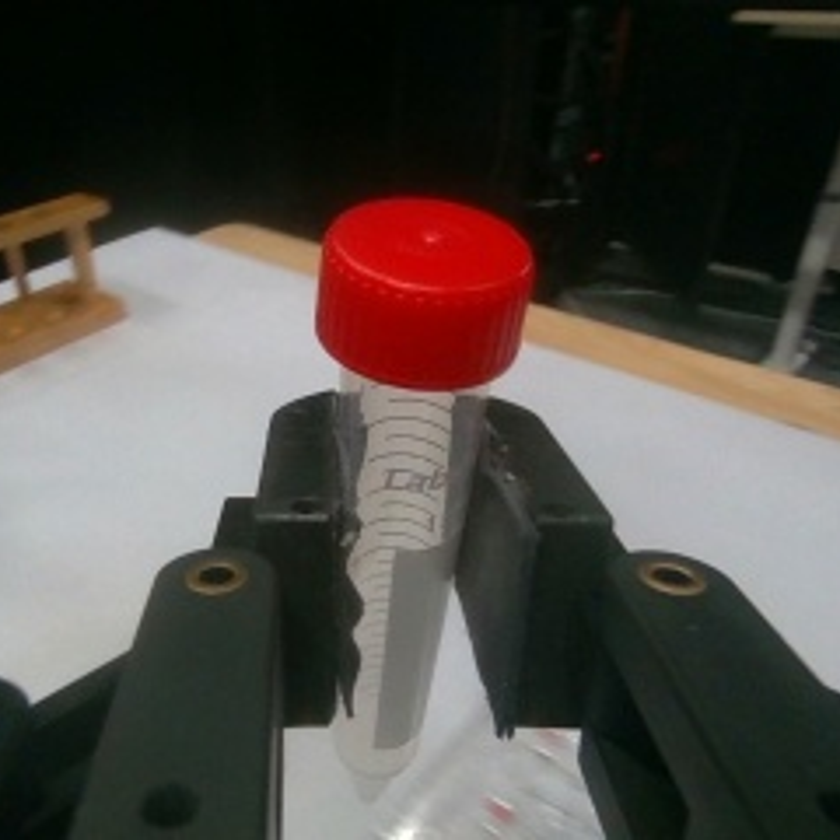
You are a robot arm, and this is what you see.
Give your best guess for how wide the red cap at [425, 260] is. 1.9 centimeters
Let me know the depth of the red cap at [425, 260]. 6.8 centimeters
